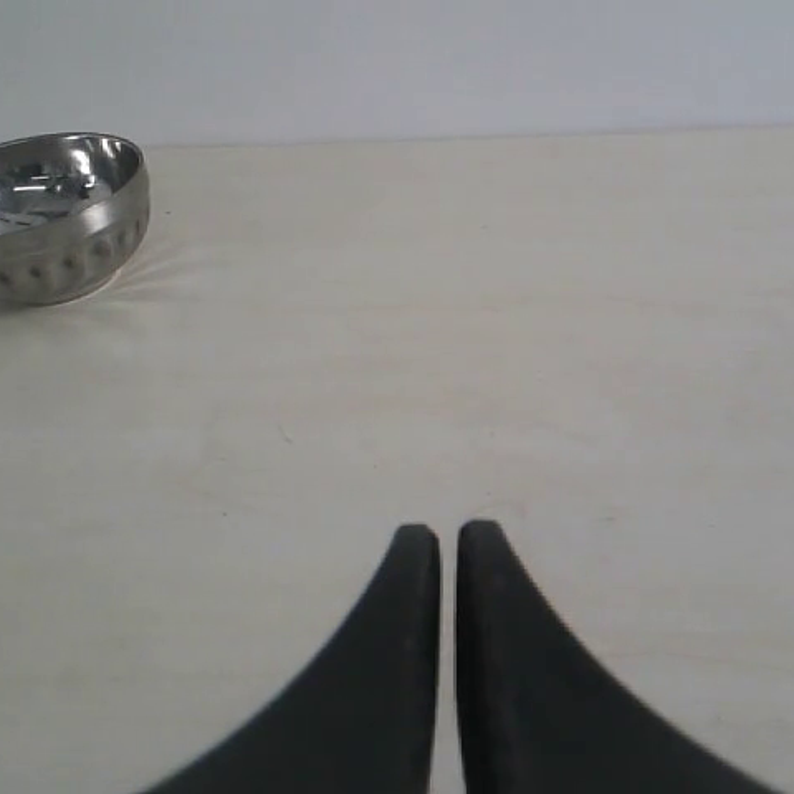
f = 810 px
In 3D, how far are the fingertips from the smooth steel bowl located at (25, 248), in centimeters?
39
